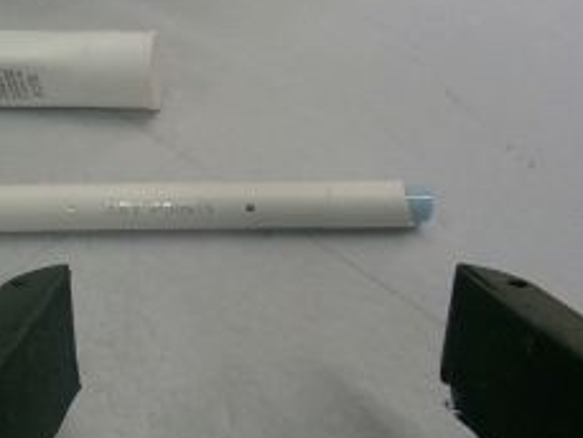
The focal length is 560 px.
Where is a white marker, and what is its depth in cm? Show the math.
Pixel: (316, 204)
Edge pixels: (161, 185), (161, 229)
Span in the image = 229 - 185 = 44 px
Real span ~ 1.2 cm
Distance from the camera = focal length * real span / span in the image = 560 * 1.2 / 44 = 15.3 cm
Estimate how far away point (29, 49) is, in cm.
17.5
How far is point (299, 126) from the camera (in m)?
0.18
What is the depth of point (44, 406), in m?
0.08
